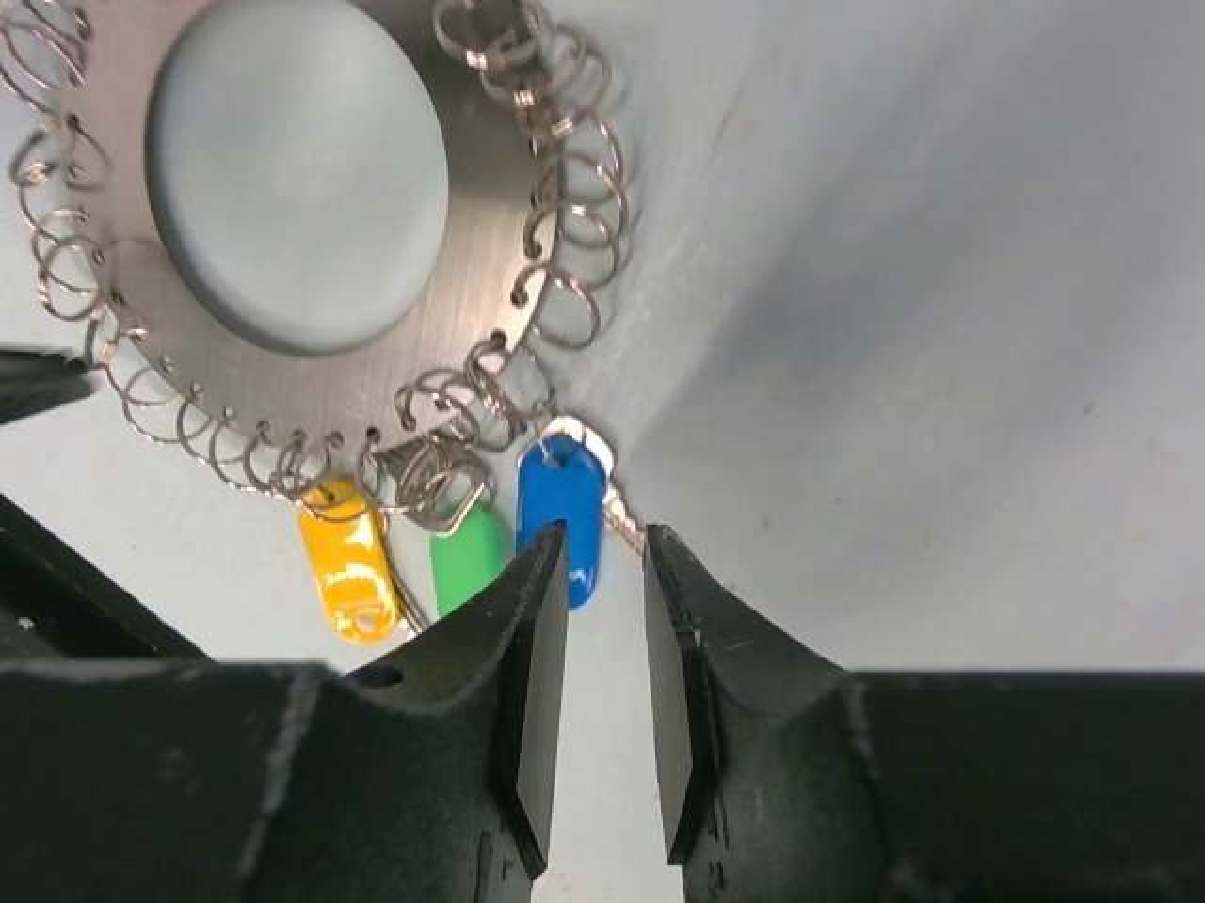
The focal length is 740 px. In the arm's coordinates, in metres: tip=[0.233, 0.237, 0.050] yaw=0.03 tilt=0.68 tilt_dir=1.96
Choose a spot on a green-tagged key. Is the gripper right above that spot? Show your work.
Green-tagged key: pixel (465, 559)
Going straight down, the gripper lands at: (649, 485)
Error right in the image ~ -0.050 m
Error up in the image ~ -0.024 m
Image right, in the arm's axes = (cos(yaw), sin(yaw)) = (cos(0.03), sin(0.03)) = (1.000, 0.030)
Image up, in the arm's axes = (-sin(yaw), cos(yaw)) = (-0.030, 1.000)
Move = error right * image right + error up * image up = -0.050 * (1.000, 0.030) + (-0.024) * (-0.030, 1.000) = (-0.049, -0.026) m
Target = tip + move = (0.233, 0.237) + (-0.049, -0.026) = (0.184, 0.211) m
Distance to move = sqrt((-0.049)**2 + (-0.026)**2) = 0.055 m
Lined up (within 0.02 m)? 0.055 >= 0.02, so no
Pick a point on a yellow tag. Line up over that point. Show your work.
Yellow tag: pixel (349, 559)
Going straight down, the gripper lands at: (649, 485)
Error right in the image ~ -0.085 m
Error up in the image ~ -0.026 m
Image right, in the arm's axes = (cos(yaw), sin(yaw)) = (cos(0.03), sin(0.03)) = (1.000, 0.030)
Image up, in the arm's axes = (-sin(yaw), cos(yaw)) = (-0.030, 1.000)
Move = error right * image right + error up * image up = -0.085 * (1.000, 0.030) + (-0.026) * (-0.030, 1.000) = (-0.084, -0.029) m
Target = tip + move = (0.233, 0.237) + (-0.084, -0.029) = (0.149, 0.208) m
Distance to move = sqrt((-0.084)**2 + (-0.029)**2) = 0.089 m
Lined up to begin with (within 0.02 m)? 0.089 >= 0.02, so no
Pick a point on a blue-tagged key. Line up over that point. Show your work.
Blue-tagged key: pixel (562, 478)
Going straight down, the gripper lands at: (649, 485)
Error right in the image ~ -0.022 m
Error up in the image ~ 0.002 m
Image right, in the arm's axes = (cos(yaw), sin(yaw)) = (cos(0.03), sin(0.03)) = (1.000, 0.030)
Image up, in the arm's axes = (-sin(yaw), cos(yaw)) = (-0.030, 1.000)
Move = error right * image right + error up * image up = -0.022 * (1.000, 0.030) + 0.002 * (-0.030, 1.000) = (-0.022, 0.001) m
Target = tip + move = (0.233, 0.237) + (-0.022, 0.001) = (0.211, 0.238) m
Distance to move = sqrt((-0.022)**2 + 0.001**2) = 0.022 m
Lined up to begin with (within 0.02 m)? 0.022 >= 0.02, so no
